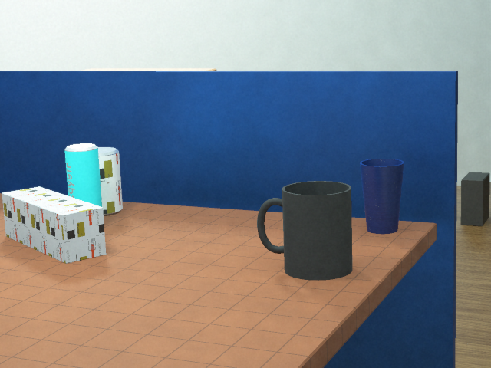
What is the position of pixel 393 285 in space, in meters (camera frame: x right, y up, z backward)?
(0.199, -0.136, -1.239)

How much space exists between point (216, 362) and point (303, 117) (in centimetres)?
74.1

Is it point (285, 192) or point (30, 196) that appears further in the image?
point (30, 196)

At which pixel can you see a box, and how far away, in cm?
[54,224], 131.9 cm

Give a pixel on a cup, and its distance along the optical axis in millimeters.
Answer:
[382,193], 1385 millimeters

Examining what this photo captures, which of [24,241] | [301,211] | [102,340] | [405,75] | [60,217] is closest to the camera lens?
[102,340]

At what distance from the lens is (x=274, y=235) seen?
1418mm

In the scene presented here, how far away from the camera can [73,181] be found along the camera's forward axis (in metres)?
1.482

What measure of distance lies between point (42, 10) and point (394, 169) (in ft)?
10.573

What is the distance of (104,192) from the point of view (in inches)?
61.94

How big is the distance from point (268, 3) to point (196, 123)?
309.8cm

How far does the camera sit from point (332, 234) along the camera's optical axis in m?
1.184

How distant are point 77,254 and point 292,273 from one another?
0.322m

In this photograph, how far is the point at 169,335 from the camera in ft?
3.349

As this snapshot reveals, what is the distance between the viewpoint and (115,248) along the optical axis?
1.383 meters

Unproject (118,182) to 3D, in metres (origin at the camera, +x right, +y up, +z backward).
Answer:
(-0.219, 0.003, -1.593)

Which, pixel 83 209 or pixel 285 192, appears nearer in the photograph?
pixel 285 192

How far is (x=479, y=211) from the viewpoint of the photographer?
439.7 cm

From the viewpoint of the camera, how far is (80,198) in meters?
1.485
